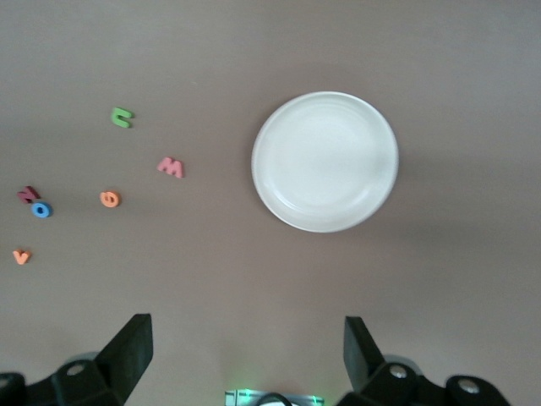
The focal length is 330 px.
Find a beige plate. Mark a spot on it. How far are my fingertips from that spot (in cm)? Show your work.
Where the fingertips would meet: pixel (251, 323), depth ≈ 16.4 cm
Beige plate: pixel (325, 161), depth ≈ 47.1 cm
Ahead = object depth - fingertip depth = 47.1 - 16.4 = 30.7 cm
Right of the fingertips ≈ 8.7 cm
Down from the fingertips ≈ -12.2 cm
Total distance = sqrt(ahead^2 + right^2 + down^2) = sqrt(30.7^2 + 8.7^2 + (-12.2)^2) = 34.2 cm
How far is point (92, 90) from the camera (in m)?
0.45
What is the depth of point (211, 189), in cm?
49.6
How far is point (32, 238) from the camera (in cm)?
53.4
